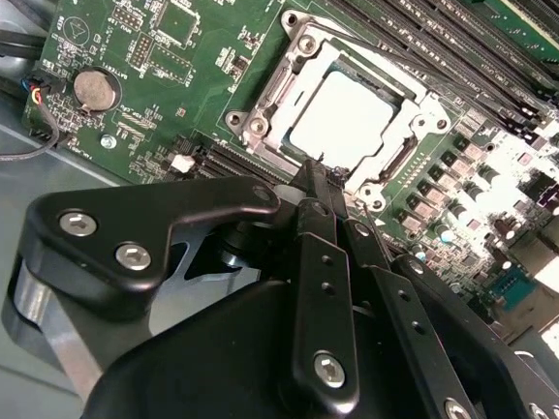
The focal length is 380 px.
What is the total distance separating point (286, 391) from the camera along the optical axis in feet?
0.202

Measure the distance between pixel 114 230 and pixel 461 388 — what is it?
0.073 metres

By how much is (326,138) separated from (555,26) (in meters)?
0.118

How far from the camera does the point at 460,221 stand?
21.9 centimetres

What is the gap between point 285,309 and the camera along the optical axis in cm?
8.0

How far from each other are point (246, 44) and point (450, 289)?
5.62 inches

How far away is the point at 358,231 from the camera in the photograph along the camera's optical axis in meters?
0.124

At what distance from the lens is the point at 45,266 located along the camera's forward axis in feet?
0.227

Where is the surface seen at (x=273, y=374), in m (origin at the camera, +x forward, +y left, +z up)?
(0.067, 0.001, -0.029)

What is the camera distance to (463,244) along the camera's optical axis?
234 mm

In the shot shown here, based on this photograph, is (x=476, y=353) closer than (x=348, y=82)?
Yes

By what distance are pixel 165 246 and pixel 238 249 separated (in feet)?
0.106

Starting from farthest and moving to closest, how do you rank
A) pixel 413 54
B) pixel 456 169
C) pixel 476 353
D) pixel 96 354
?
1. pixel 456 169
2. pixel 413 54
3. pixel 476 353
4. pixel 96 354

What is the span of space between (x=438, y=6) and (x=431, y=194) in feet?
0.312

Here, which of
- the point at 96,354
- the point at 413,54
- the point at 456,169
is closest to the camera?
the point at 96,354

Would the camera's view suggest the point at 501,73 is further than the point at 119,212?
Yes

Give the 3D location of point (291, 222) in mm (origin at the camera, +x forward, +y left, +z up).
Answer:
(116, -4, -4)

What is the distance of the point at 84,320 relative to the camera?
0.068 meters

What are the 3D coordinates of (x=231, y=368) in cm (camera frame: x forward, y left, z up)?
(6.5, 0.8, -2.7)

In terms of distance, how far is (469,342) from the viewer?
3.73 inches

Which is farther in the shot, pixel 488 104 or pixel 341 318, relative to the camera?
pixel 488 104

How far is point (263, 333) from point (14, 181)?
0.521 ft

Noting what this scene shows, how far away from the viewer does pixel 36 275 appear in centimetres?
7.1
